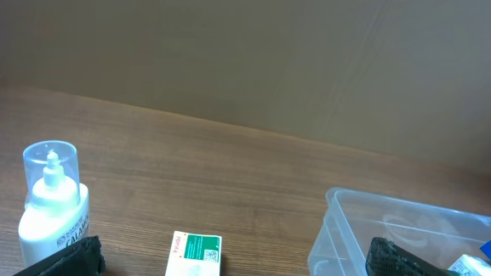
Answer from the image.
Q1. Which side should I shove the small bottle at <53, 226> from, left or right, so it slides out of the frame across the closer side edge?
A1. Right.

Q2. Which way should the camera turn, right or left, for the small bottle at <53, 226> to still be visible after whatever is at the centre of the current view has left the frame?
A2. Left.

